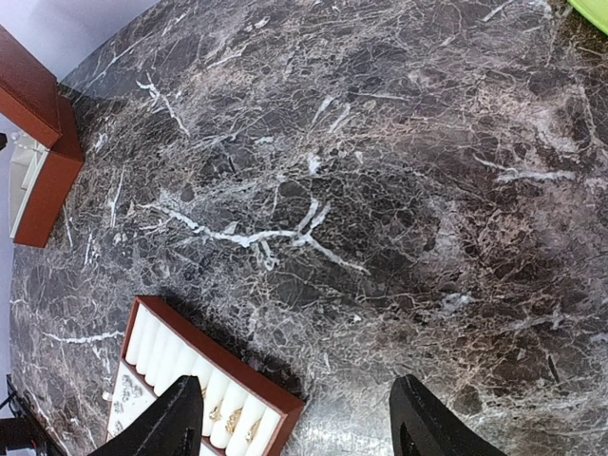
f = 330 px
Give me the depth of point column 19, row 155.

Around 18.4 inches

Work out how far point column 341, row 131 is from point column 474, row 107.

Around 3.4 inches

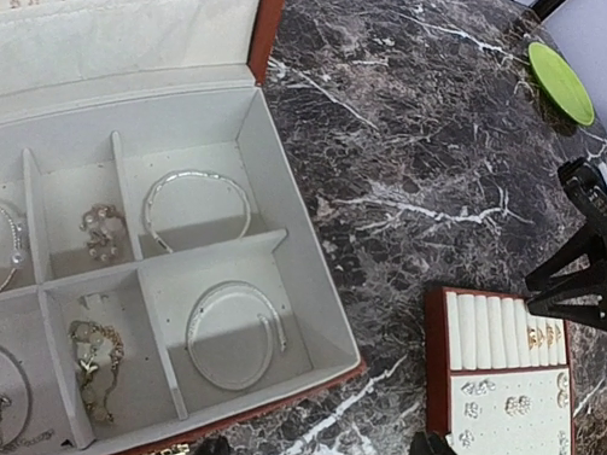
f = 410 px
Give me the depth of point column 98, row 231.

Around 9.0 inches

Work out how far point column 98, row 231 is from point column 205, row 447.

Around 7.3 inches

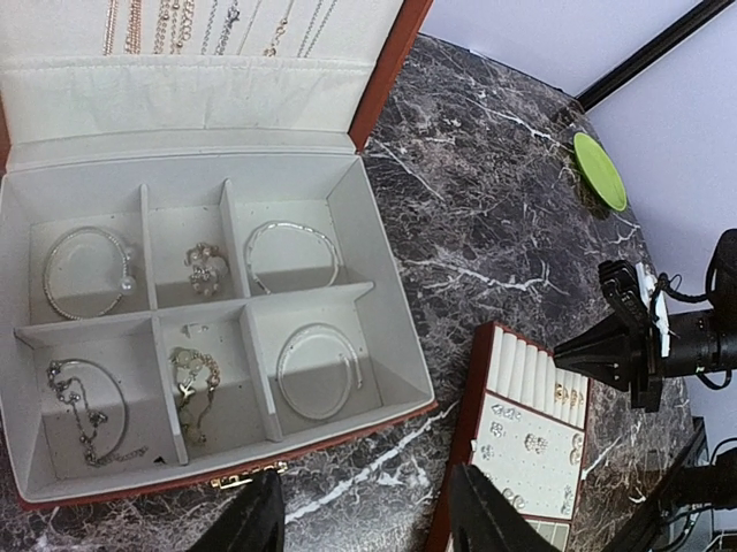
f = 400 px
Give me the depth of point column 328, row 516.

Around 8.8 inches

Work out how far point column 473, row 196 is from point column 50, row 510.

Around 17.4 inches

